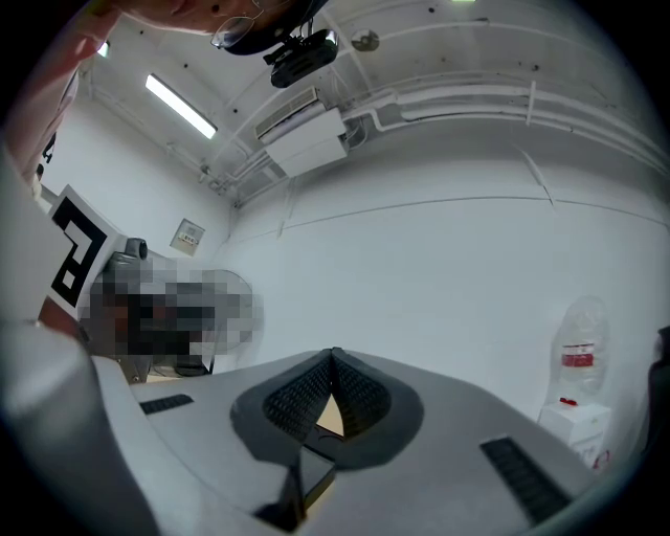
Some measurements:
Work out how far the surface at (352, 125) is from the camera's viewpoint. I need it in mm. 1286 mm
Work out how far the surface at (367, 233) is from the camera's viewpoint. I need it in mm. 1171 mm
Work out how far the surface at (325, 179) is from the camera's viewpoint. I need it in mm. 1790 mm
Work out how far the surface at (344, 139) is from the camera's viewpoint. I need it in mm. 1329 mm
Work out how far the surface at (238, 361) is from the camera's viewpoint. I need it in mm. 1338 mm
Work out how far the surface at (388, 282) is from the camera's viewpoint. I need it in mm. 951 mm
